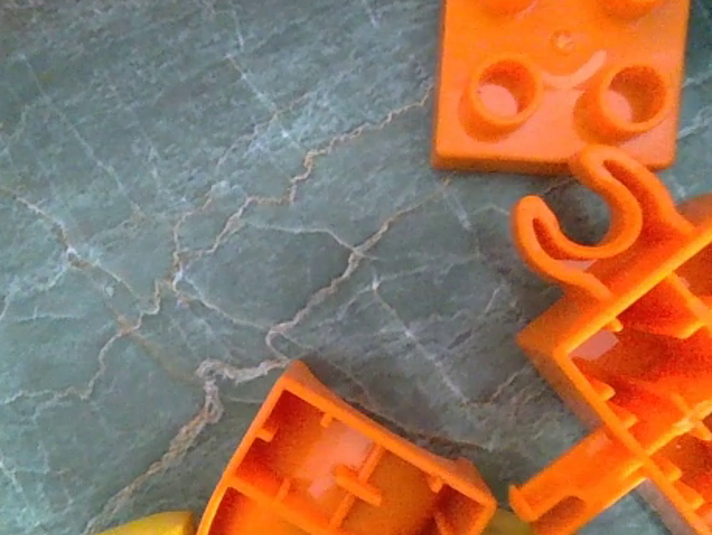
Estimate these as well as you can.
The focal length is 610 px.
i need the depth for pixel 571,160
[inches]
around 3.3 in
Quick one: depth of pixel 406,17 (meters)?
around 0.094 m
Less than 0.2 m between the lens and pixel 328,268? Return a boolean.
true
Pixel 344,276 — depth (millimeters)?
around 94 mm
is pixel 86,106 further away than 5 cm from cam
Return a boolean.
true
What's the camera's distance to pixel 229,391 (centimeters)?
around 9.4 cm
